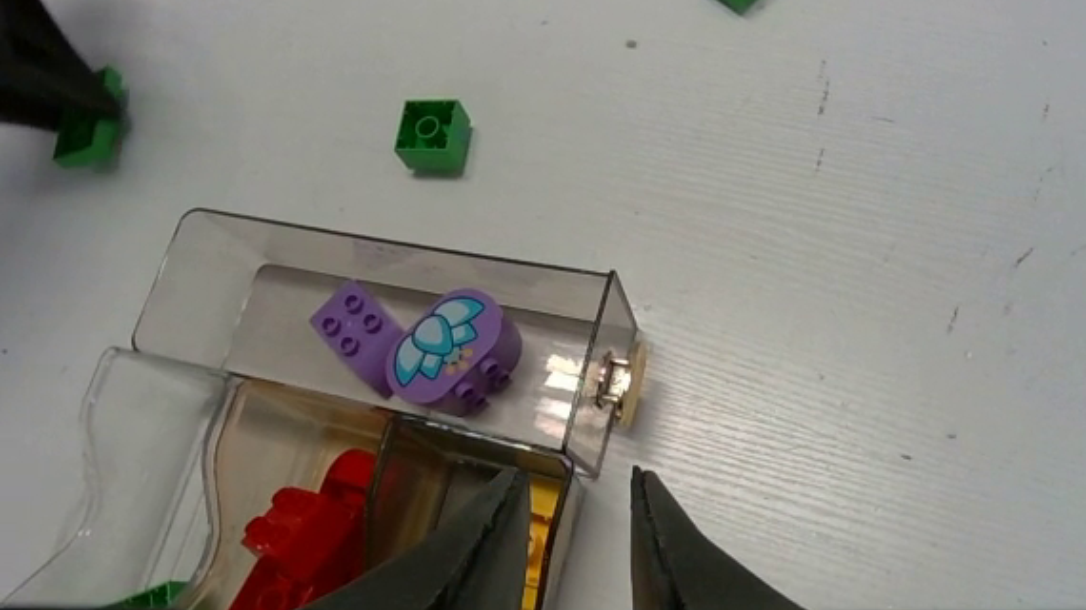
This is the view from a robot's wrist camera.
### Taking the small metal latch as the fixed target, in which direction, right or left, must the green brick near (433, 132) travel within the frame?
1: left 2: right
2

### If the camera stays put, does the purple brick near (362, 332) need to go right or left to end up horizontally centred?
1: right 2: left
1

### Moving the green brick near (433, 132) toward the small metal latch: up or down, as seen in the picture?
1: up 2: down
2

